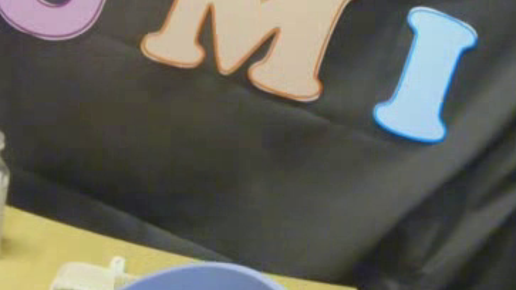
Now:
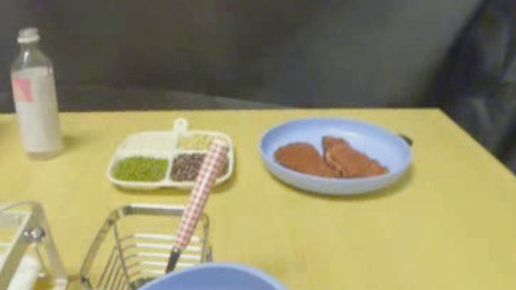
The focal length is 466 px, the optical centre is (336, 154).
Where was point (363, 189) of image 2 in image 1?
out of view
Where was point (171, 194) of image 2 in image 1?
out of view
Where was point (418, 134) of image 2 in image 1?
out of view
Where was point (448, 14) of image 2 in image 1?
[387, 199]
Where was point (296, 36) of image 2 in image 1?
[240, 189]
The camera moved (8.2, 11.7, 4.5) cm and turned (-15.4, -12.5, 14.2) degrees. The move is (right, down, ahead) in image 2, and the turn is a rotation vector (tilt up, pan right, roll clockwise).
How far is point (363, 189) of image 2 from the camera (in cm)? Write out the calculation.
In image 1: out of view, so can't triangulate
Estimated depth ≈ 55.8 cm
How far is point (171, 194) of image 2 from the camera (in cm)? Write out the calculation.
In image 1: out of view, so can't triangulate
Estimated depth ≈ 54.5 cm
